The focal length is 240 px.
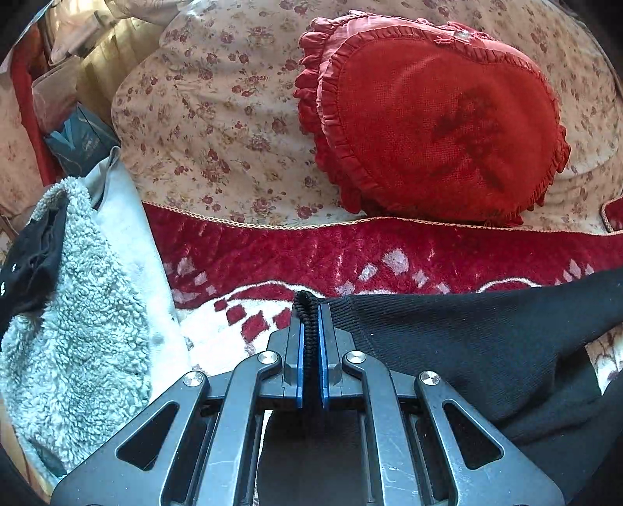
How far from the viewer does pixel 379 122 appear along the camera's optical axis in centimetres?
22.2

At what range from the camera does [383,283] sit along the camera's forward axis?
20.2 cm

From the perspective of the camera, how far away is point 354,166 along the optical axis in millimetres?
265

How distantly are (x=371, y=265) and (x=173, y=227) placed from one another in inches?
10.66

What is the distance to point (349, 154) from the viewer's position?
25.8cm

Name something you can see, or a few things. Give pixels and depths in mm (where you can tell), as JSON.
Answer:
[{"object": "grey fleecy garment", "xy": [74, 343]}, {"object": "red frilled cushion", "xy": [432, 121], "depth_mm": 203}, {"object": "floral pillow", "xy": [218, 129], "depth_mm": 367}, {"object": "black pants", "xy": [467, 343]}]

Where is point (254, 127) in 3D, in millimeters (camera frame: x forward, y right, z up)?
(354, -90, 212)

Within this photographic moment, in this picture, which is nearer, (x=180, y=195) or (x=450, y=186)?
(x=450, y=186)

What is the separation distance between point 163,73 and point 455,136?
0.583 metres

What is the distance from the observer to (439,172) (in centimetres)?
23.3

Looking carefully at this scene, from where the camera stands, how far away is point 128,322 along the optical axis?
7.49 inches

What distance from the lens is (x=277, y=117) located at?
1.118ft

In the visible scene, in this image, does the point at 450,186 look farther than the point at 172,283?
No

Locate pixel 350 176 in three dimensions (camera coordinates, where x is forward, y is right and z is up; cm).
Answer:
(28.0, 5.1, 9.6)

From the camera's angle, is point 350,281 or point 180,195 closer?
point 350,281

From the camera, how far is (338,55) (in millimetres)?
199

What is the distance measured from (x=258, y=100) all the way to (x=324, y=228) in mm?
260

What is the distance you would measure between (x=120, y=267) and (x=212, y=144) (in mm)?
275
